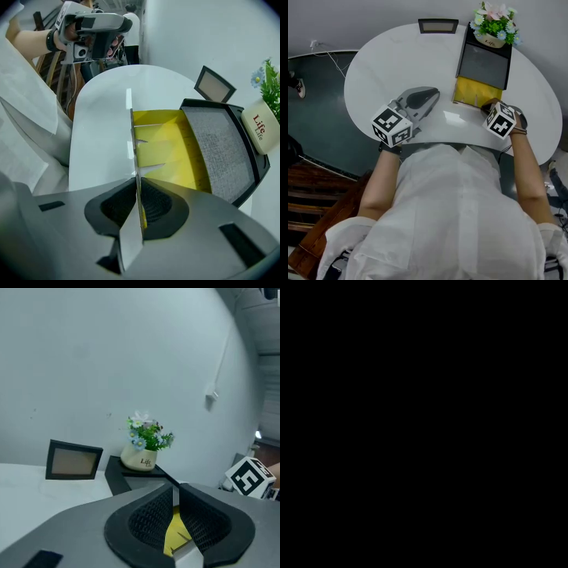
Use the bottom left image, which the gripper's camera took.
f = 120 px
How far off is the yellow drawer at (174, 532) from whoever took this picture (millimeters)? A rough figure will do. 238 mm
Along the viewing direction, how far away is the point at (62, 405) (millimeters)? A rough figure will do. 373 mm
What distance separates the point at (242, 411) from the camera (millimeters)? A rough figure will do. 996 mm
